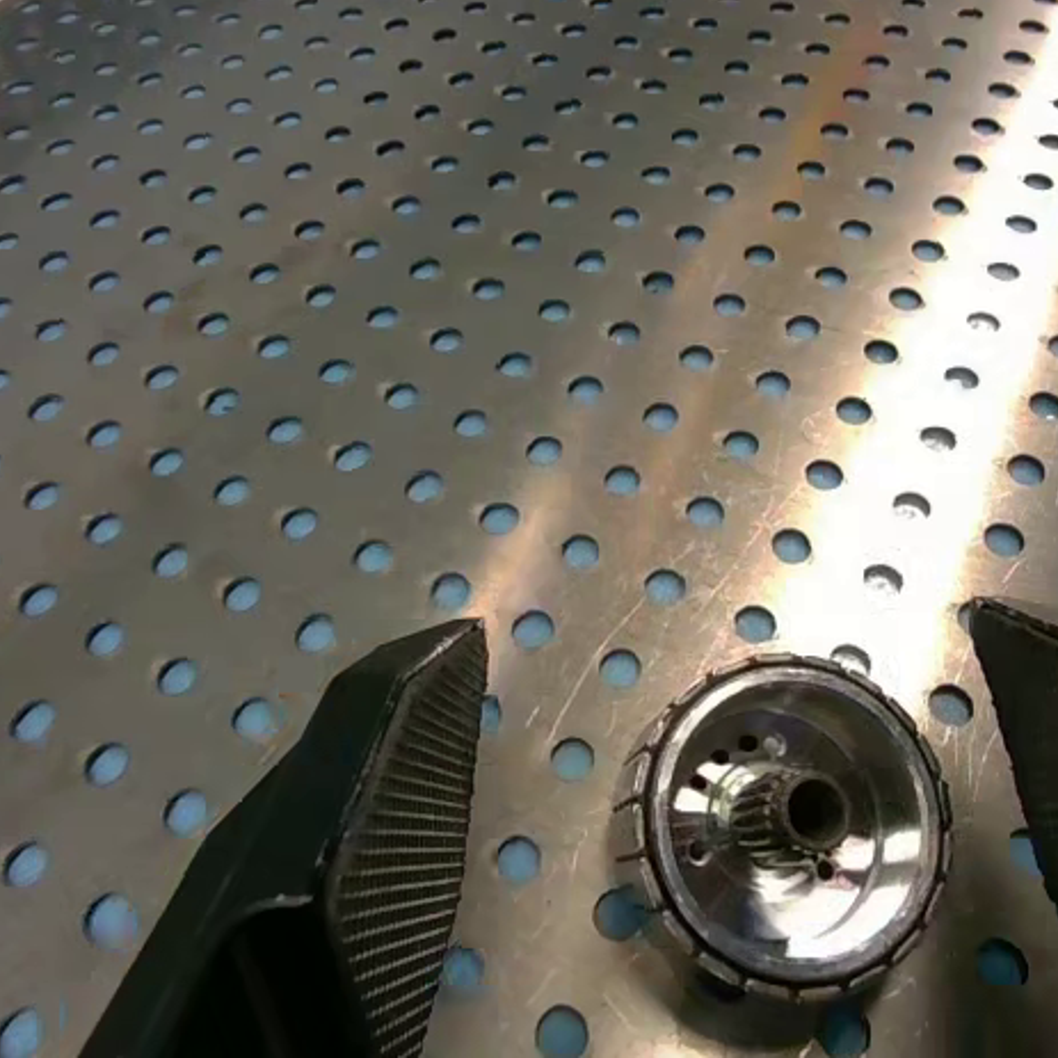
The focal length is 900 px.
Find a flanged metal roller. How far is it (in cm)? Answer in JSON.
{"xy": [782, 828], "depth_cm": 9.9}
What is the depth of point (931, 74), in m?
0.213
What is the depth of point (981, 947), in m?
0.107
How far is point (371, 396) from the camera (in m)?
0.160
